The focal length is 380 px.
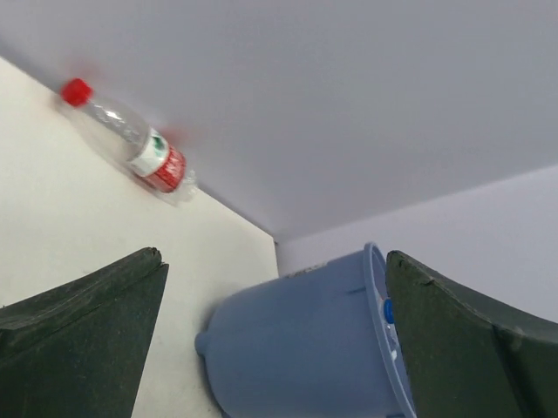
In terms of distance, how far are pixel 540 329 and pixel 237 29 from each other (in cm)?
41.7

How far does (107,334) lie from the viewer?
4.05 inches

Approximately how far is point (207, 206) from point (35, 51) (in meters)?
0.35

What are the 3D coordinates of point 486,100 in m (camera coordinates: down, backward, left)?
(-0.167, -0.571, -0.318)

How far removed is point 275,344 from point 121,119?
34.4 centimetres

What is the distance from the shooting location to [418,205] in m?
0.87

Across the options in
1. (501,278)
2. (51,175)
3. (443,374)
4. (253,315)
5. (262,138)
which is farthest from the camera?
(501,278)

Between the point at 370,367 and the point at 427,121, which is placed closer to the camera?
the point at 370,367

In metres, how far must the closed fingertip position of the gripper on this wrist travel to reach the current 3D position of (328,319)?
0.34

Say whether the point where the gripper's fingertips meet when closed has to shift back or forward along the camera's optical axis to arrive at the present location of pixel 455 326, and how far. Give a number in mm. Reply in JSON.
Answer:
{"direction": "back", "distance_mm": 64}

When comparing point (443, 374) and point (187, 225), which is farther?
point (187, 225)

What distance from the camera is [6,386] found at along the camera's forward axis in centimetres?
6.7

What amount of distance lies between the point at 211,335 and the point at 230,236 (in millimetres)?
245

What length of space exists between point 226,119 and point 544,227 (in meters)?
0.67

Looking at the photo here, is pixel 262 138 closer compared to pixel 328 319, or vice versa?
pixel 328 319

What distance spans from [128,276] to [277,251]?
87.8 cm

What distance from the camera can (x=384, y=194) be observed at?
2.655 ft

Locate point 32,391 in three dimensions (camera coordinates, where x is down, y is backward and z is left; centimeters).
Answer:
(3.6, -7.3, 4.8)

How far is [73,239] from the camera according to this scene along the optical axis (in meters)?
0.41

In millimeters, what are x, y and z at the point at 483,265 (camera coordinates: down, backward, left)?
(117, -772, -426)

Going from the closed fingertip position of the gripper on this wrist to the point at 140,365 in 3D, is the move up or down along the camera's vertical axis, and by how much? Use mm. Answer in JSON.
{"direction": "down", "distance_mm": 34}

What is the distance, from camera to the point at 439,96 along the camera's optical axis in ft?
1.80

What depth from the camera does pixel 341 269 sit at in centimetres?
49.0

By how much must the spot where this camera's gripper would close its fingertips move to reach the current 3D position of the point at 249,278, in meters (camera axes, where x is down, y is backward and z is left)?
(0.121, -0.613, 0.056)

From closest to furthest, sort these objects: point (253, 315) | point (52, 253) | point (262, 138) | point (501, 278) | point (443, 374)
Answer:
point (443, 374) < point (52, 253) < point (253, 315) < point (262, 138) < point (501, 278)

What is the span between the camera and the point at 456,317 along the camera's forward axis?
85 millimetres

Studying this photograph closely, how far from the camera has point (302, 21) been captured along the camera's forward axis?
413 millimetres
